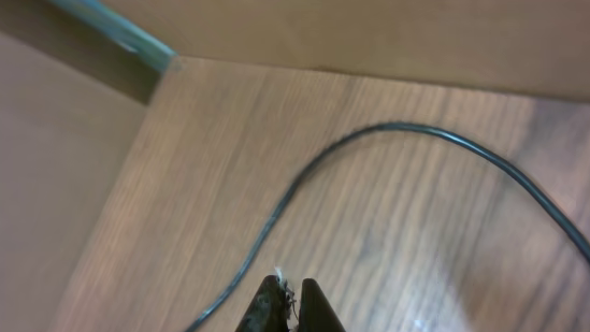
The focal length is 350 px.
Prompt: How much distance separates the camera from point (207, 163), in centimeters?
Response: 32.1 cm.

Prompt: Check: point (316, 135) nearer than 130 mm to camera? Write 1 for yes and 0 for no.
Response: 0

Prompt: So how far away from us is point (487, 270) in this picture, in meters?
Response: 0.179 m.

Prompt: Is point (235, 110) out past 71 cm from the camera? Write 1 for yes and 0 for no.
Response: 0

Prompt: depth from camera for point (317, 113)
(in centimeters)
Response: 26.9 cm.

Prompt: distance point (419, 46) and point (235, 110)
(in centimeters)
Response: 17.7 cm.

